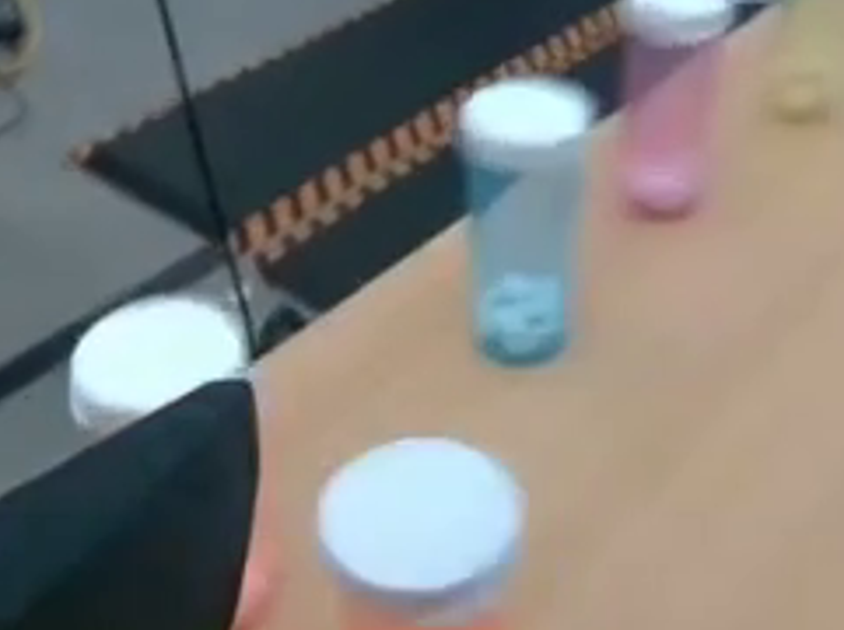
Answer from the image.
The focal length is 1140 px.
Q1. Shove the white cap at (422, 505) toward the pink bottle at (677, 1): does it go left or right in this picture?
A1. right

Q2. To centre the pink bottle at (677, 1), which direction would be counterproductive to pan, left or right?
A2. left

